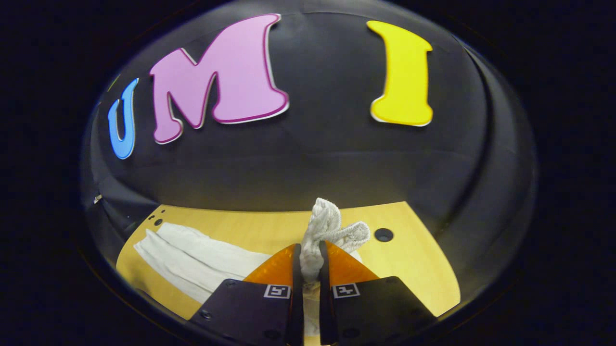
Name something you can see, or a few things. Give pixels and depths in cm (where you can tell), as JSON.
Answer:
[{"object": "gathered waistband", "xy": [329, 223]}, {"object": "legs", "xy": [192, 259], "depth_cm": 27.4}, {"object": "table", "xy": [423, 269]}]

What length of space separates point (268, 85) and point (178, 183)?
430mm

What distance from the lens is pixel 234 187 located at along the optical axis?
1.265ft

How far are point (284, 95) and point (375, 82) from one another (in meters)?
0.177

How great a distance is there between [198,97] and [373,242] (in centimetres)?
55.9

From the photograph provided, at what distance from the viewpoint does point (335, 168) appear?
35.6 cm

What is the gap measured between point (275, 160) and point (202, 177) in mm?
227

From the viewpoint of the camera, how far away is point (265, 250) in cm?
35.0

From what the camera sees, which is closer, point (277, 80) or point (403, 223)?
point (277, 80)

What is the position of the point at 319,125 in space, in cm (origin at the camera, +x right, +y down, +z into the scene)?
(2.0, -11.4, 28.2)

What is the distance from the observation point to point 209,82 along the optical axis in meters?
0.196

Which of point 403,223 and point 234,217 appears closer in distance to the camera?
point 403,223

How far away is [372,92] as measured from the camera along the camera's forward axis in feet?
0.780

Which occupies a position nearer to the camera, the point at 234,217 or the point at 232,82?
the point at 232,82

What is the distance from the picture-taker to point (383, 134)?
0.976 feet

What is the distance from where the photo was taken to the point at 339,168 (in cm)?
35.6

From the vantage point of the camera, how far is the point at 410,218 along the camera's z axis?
0.395 m

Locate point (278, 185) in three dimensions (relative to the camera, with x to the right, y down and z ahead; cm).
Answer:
(-7.6, 2.4, 38.6)
